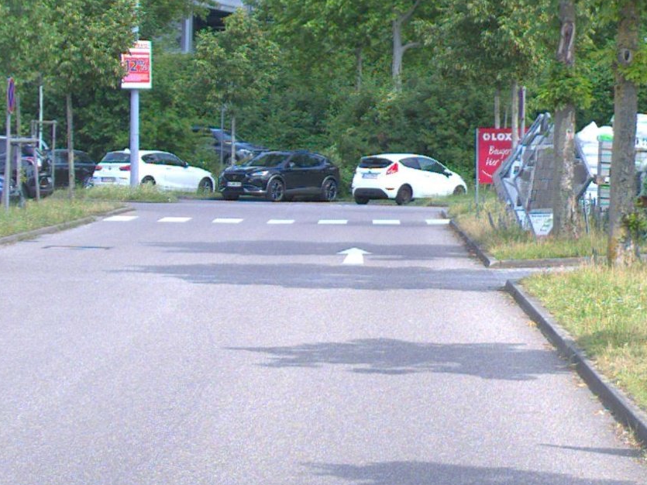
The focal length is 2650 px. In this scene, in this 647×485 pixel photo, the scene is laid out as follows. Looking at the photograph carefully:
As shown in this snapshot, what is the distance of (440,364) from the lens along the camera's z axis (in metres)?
18.3

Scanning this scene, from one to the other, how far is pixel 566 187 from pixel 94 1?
70.1 ft

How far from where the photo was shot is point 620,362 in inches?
672

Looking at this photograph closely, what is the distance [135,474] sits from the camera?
1219cm

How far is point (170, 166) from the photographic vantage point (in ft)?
263

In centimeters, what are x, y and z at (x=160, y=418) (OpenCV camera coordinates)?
(-89, 96, 1459)

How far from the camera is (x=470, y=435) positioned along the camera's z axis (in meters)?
13.9

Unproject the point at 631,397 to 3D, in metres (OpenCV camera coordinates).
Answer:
(1.75, 0.88, 15.11)

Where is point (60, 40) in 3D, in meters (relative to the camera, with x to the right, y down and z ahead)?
(-4.55, -3.48, 46.06)

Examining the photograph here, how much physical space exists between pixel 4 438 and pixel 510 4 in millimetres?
32512

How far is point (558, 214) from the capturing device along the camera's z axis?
1367 inches

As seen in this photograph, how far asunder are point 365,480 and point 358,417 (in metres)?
2.83

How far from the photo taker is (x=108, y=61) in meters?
53.7

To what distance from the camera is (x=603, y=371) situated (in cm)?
1715

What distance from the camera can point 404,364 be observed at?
18245 millimetres

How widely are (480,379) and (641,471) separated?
499 cm
